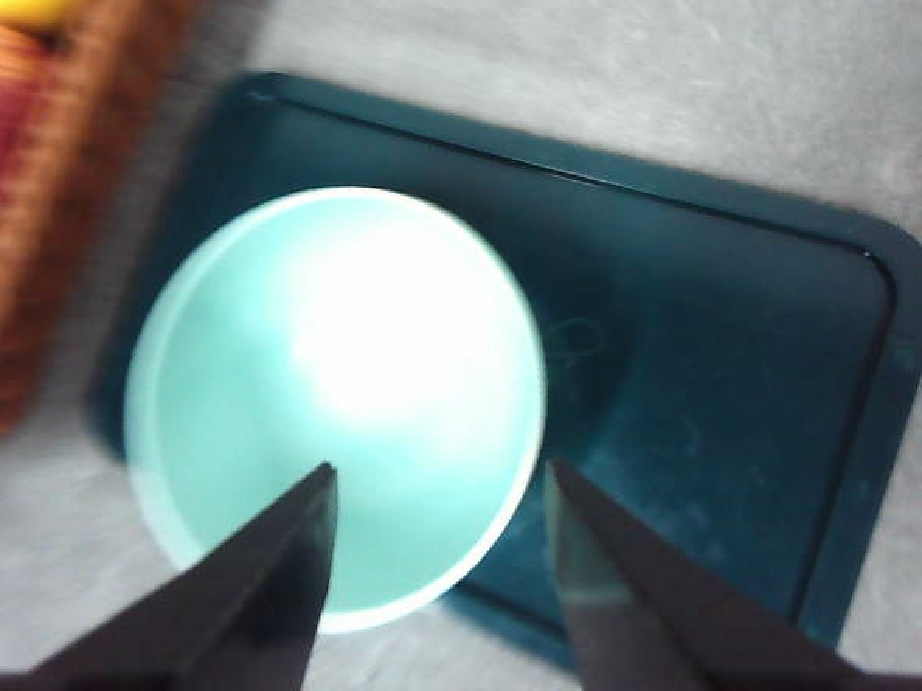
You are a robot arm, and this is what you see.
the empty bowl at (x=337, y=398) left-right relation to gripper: Left.
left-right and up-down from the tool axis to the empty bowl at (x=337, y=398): 37 mm to the left and 47 mm down.
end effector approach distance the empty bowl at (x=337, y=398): 120 mm.
